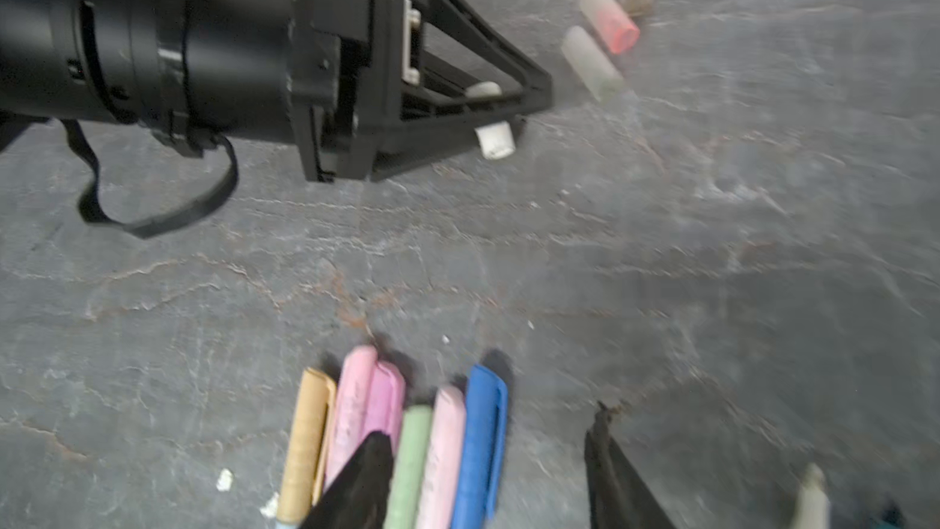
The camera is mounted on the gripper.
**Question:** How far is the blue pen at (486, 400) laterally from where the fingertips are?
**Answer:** Right 0.3 centimetres.

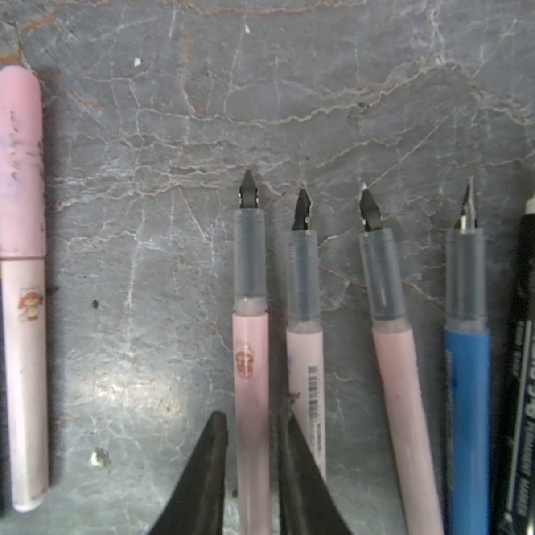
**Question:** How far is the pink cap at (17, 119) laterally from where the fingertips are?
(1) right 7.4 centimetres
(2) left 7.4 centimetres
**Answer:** 2

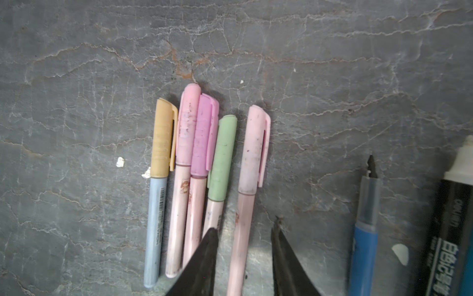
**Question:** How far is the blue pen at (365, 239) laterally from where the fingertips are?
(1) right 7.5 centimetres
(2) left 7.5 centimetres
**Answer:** 1

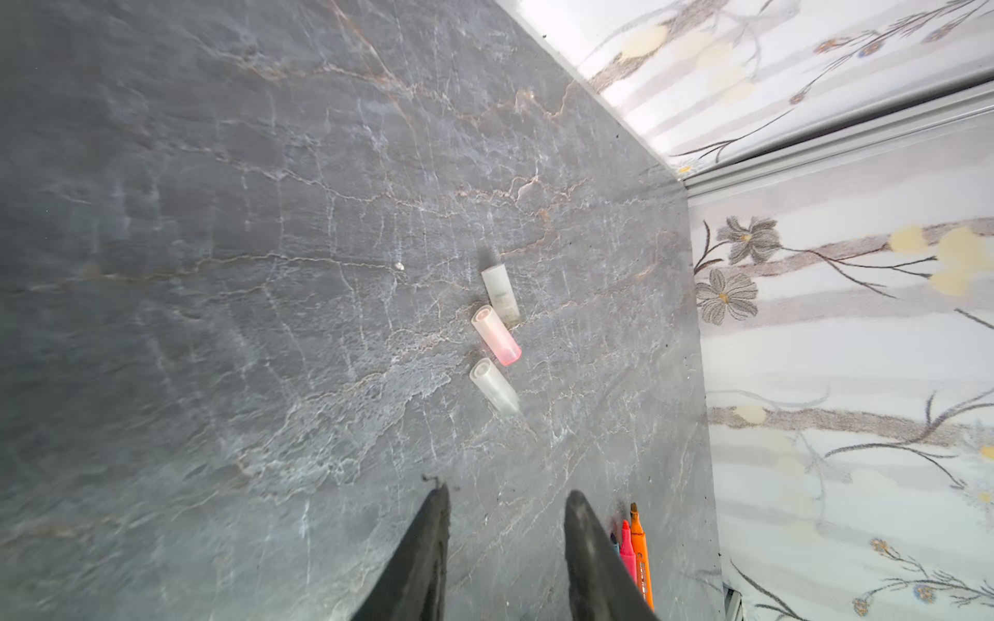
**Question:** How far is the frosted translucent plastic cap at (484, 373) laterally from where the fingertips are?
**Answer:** Left 1.1 centimetres.

